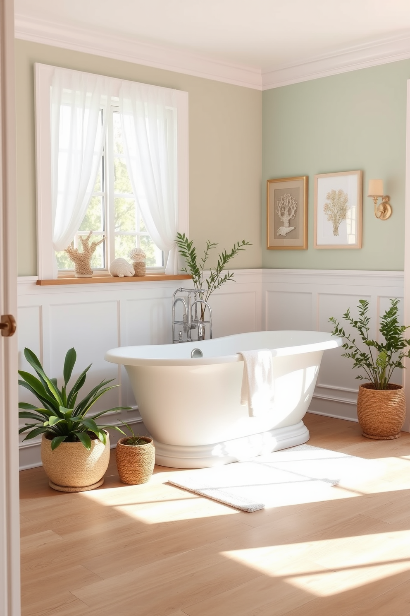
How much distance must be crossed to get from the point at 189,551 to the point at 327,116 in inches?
136

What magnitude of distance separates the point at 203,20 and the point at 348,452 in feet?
9.34

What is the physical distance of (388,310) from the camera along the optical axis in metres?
4.71

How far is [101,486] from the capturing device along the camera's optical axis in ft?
11.8

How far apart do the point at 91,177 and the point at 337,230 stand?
190 centimetres

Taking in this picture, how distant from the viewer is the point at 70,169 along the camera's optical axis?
4113mm

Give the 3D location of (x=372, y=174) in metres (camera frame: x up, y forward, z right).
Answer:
(0.96, 4.75, 1.20)

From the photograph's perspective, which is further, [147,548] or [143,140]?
[143,140]

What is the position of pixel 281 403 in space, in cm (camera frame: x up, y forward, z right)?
(-60, 416, 48)

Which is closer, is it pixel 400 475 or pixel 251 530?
pixel 251 530

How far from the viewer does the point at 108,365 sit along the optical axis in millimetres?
4418

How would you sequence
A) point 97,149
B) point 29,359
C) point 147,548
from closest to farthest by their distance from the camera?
point 147,548, point 29,359, point 97,149

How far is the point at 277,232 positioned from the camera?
17.7 ft

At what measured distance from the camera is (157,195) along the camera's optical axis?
4617 millimetres

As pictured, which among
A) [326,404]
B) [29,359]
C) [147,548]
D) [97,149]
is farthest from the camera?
[326,404]

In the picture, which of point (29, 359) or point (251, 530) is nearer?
point (251, 530)

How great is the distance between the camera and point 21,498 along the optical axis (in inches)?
135

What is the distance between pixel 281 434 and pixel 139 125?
2.26 m

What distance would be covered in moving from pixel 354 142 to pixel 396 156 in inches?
14.7

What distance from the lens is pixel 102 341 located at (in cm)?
438

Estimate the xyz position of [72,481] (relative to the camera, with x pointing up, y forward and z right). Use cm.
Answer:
(-92, 351, -70)

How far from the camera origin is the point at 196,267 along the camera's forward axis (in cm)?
476

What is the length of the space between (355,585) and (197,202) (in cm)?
314
